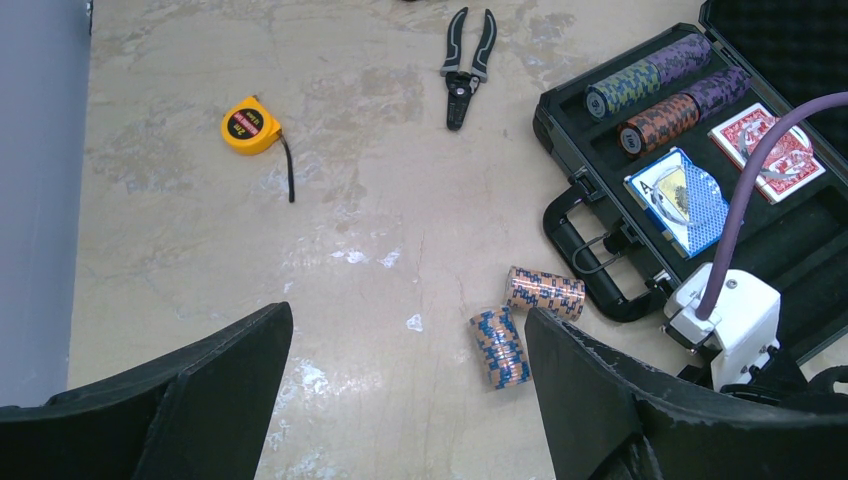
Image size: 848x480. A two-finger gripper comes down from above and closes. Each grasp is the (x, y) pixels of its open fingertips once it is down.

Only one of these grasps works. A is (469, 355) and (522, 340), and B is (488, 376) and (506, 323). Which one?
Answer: A

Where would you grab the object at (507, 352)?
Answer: [[468, 357], [525, 340]]

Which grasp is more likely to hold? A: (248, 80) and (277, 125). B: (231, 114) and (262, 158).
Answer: B

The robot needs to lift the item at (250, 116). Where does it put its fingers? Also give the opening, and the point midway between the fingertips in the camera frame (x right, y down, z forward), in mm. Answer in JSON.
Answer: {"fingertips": [[225, 149], [279, 116]], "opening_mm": 71, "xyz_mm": [-200, -124, 487]}

